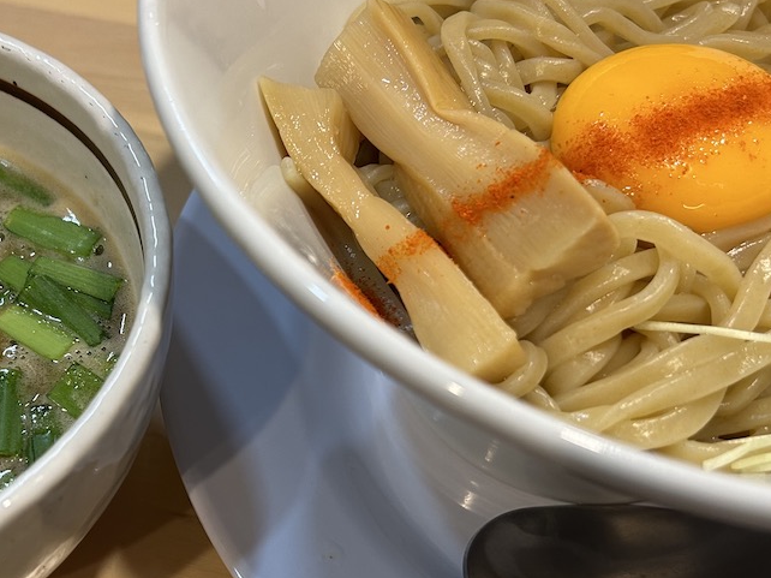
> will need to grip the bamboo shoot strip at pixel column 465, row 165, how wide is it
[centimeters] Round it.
2 cm
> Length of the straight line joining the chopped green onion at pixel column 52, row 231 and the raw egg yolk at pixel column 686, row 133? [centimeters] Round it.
12 cm
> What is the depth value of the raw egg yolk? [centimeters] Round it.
27 cm
